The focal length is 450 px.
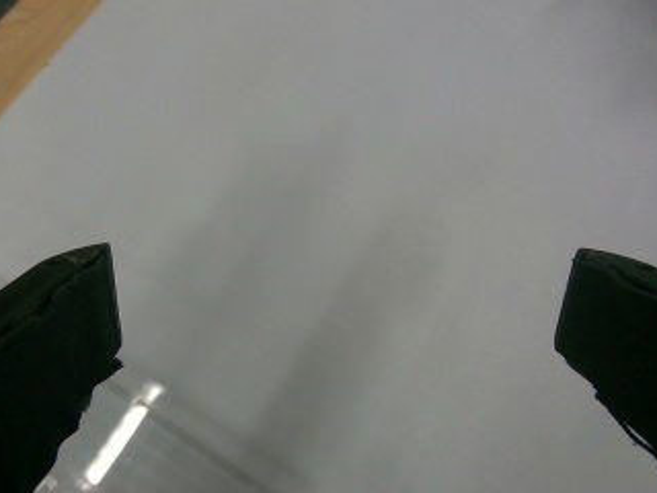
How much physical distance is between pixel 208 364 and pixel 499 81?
252mm

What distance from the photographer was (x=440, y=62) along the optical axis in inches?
11.89

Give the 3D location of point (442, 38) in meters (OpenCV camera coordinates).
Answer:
(0.077, -0.142, 0.308)

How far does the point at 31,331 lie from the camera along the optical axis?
60mm

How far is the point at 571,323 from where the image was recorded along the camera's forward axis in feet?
0.290

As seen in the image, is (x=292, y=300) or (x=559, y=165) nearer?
(x=292, y=300)

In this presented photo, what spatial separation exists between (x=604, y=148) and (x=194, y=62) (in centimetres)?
27.2

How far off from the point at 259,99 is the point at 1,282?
200 millimetres

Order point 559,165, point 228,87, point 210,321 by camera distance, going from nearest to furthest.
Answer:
1. point 210,321
2. point 559,165
3. point 228,87

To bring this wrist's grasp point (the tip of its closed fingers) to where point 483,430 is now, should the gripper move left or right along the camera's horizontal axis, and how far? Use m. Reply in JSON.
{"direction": "right", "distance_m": 0.076}

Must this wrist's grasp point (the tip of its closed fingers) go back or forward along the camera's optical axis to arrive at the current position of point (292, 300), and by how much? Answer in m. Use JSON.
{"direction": "forward", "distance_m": 0.137}

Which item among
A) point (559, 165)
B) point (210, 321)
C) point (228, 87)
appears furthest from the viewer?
point (228, 87)

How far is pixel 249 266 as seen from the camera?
0.848 feet

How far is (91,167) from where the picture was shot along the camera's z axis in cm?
28.4

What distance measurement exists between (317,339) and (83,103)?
233mm

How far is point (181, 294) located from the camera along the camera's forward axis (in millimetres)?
254

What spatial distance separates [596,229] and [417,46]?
0.162 meters

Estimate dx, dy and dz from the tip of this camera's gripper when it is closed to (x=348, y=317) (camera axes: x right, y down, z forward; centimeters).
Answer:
(0.9, 3.2, 13.4)

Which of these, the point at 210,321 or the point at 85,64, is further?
the point at 85,64

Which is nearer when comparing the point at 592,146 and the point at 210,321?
the point at 210,321

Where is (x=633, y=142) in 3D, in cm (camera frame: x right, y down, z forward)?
(18.1, -6.2, 27.8)

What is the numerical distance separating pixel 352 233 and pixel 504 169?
9.9 centimetres

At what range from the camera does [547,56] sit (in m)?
0.300

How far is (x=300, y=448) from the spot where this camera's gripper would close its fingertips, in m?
0.148

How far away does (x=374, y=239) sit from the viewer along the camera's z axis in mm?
262

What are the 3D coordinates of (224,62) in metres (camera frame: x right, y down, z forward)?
(-0.073, -0.129, 0.309)

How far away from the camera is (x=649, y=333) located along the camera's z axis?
0.241ft
